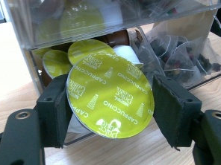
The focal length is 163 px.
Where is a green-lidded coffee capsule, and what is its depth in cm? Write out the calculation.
Position in the image: (110, 97)
Opposite edges: (72, 68), (148, 123)
Apparent span = √((148 - 72)² + (123 - 68)²) = 94 px
True span ≈ 4.8 cm
Distance from the camera = focal length × true span / apparent span = 163 × 4.8 / 94 = 8.3 cm
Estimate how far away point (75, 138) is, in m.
0.14
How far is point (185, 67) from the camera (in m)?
0.21
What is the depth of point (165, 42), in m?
0.24
